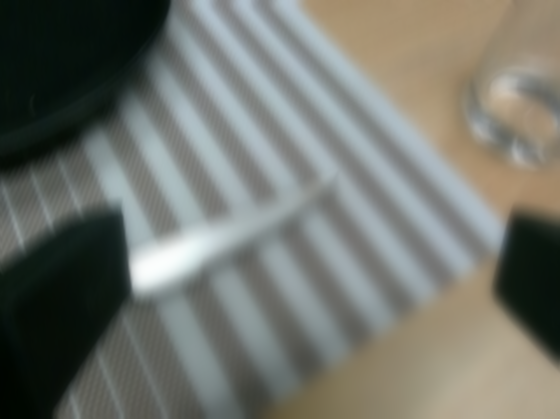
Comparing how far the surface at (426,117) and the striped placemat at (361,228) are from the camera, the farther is the surface at (426,117).
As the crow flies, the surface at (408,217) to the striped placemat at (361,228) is 0.023 meters.
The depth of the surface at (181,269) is 0.150 meters.
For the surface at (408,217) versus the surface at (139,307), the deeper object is the surface at (408,217).
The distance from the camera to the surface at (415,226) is 0.171 meters.
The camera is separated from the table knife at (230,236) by 0.158 meters.
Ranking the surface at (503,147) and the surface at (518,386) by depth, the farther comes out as the surface at (503,147).
